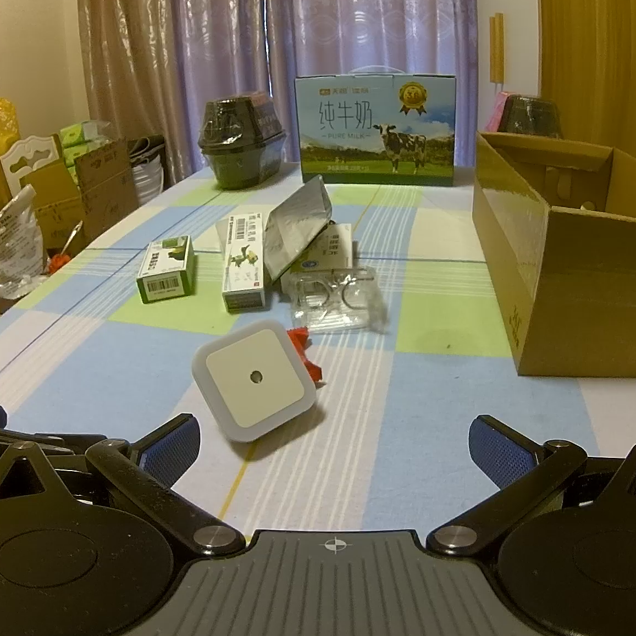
### Would you mind estimating how wide the white square night-light plug is, in centimetres? Digits only.
6.4

### Determine whether the milk carton case at (383, 128) or the white square night-light plug is closer to the camera.
white square night-light plug

### How far is the white square night-light plug at (252, 376) away from the milk carton case at (383, 128), in centimetres? Digits only.
54.9

